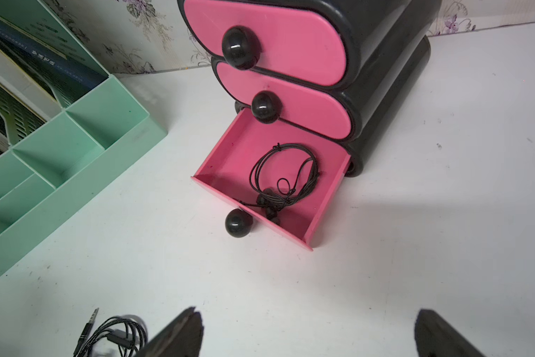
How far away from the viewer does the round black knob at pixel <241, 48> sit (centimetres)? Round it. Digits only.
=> 19
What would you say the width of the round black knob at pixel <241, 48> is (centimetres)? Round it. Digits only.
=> 3
